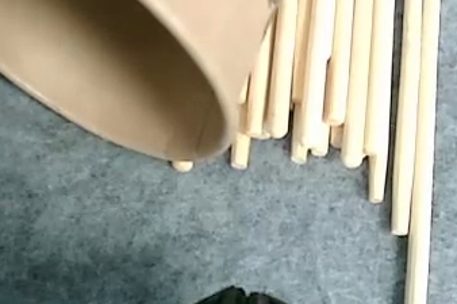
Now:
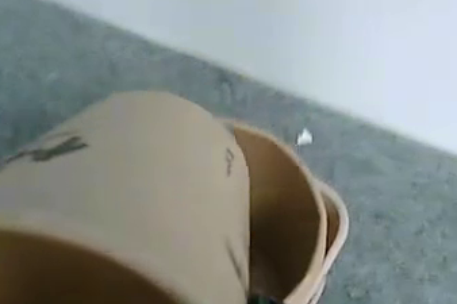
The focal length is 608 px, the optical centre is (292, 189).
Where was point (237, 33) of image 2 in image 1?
out of view
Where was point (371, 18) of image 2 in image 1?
out of view
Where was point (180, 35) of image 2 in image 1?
out of view
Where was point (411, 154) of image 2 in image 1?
out of view
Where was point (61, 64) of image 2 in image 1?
out of view
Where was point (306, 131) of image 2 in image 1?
out of view
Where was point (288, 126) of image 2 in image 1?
out of view
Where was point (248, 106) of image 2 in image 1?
out of view
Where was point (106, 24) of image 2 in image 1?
out of view
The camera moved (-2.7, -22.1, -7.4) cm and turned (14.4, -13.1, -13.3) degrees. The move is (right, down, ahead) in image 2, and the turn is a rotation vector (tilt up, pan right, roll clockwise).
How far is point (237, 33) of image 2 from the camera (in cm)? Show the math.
Same point in image 1: out of view, so can't triangulate
Estimated depth ~ 42.6 cm
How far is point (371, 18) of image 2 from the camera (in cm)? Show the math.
Same point in image 1: out of view, so can't triangulate
Estimated depth ~ 37.1 cm
